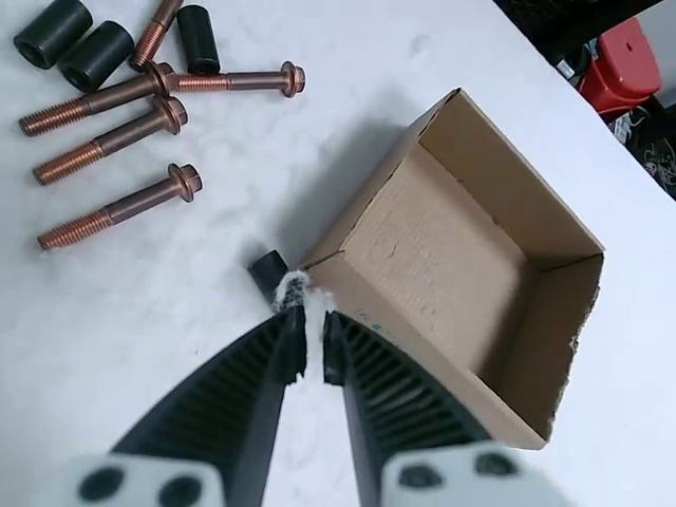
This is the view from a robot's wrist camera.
Prompt: How far is the cardboard box at (444,254) from me, looking through this camera?
Response: 12.2 inches

Prompt: Find which of the spot at (275,115) and the spot at (336,452) lies farther from the camera.
Response: the spot at (275,115)

Prompt: Depth estimate for the spot at (47,342), please.
Response: 7.7 inches

Prompt: Guess how far the spot at (298,243) is from the lens.
Response: 10.4 inches

Prompt: Along the viewing direction, how far away is the spot at (542,322)?
Response: 12.5 inches

Prompt: how far the spot at (368,41) from the cardboard box at (444,254)
Response: 6.2 inches

